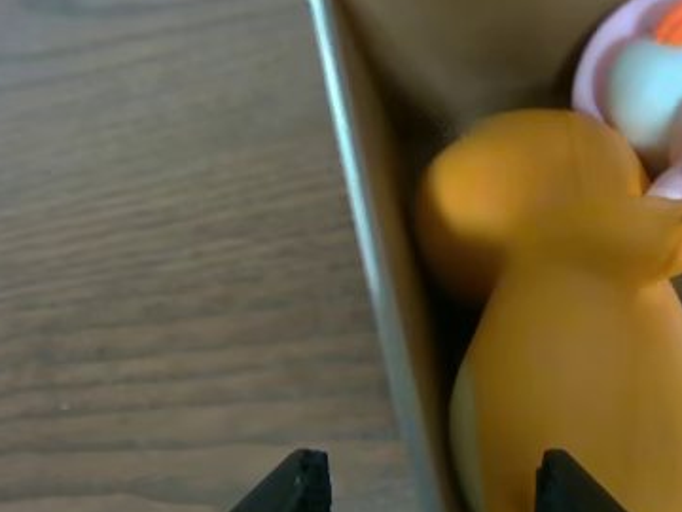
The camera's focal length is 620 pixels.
- closer to camera: pixel (144,488) or pixel (279,492)?
= pixel (279,492)
- camera to pixel (554,65) distance pls
Give it in cm. Just the number.
= 20.0
- Is the camera closer to pixel (332,431) than to pixel (436,209)?
= no
- From the camera's point of view, is pixel (19,241) more than 40 cm away?
= no
- For this image, determine the depth of pixel (89,232). Give it in cm. Just the number.
= 26.6
- Pixel (144,488) and pixel (332,431): distance? Give it in cm. Just the number.
= 7.2
- Pixel (554,65) is how far from pixel (89,232)? Give it in cm. Just the number.
= 19.3
